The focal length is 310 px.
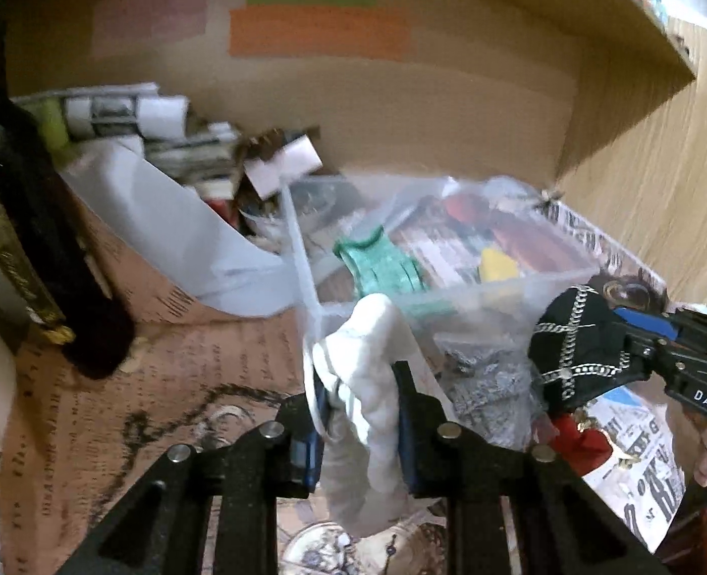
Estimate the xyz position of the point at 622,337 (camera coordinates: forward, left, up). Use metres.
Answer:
(0.147, -0.179, -0.032)

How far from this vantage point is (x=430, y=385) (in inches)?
4.84

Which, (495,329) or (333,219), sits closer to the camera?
(495,329)

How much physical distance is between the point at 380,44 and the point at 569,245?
387 millimetres

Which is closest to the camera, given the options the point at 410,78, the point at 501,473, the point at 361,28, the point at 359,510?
the point at 501,473

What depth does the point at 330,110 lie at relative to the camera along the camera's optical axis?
0.33 m

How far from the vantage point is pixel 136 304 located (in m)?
0.21

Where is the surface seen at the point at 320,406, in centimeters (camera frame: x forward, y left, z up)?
(9.3, 1.1, -3.8)

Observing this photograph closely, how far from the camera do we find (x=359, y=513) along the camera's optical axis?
0.295 ft

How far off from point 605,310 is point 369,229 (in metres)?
0.25

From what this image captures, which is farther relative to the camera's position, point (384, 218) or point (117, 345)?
point (384, 218)

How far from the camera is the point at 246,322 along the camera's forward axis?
0.24m

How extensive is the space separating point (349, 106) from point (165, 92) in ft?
0.73

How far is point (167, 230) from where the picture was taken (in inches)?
8.39

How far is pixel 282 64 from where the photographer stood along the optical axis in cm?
27.6

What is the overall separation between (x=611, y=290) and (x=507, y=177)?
0.24 meters

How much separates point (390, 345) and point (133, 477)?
175mm

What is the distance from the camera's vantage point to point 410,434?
0.08 metres

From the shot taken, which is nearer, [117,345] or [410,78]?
[117,345]

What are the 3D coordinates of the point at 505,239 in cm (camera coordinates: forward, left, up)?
(37.2, -19.9, 6.4)

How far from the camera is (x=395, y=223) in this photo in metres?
0.36

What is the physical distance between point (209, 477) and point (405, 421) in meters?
0.06

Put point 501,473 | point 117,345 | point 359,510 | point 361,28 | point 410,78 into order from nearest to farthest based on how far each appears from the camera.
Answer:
point 501,473
point 359,510
point 117,345
point 361,28
point 410,78
